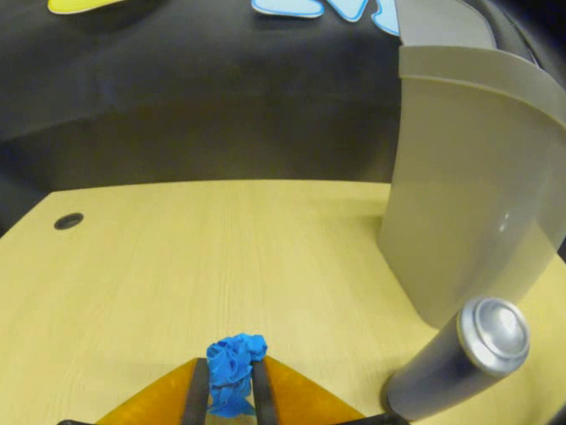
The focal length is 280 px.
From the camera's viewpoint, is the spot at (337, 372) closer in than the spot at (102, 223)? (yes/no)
yes
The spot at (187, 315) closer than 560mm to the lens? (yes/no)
yes
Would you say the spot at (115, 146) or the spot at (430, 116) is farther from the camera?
the spot at (115, 146)
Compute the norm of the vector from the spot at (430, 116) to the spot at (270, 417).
about 289mm
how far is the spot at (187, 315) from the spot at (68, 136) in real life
about 442mm
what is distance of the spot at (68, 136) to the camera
about 374mm
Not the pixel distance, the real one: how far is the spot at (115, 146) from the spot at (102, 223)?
about 169mm
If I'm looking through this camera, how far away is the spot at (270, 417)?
about 72mm
